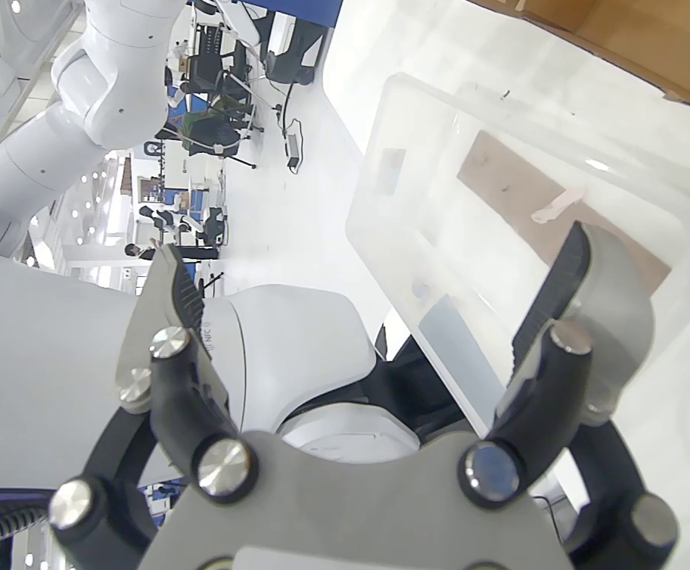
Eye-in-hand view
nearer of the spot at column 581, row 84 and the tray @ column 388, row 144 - the spot at column 581, row 84
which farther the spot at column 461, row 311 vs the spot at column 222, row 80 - the spot at column 222, row 80
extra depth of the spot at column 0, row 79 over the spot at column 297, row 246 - 1.36 m
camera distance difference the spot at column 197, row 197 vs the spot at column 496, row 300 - 3.39 m
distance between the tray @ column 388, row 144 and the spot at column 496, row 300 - 0.20 m
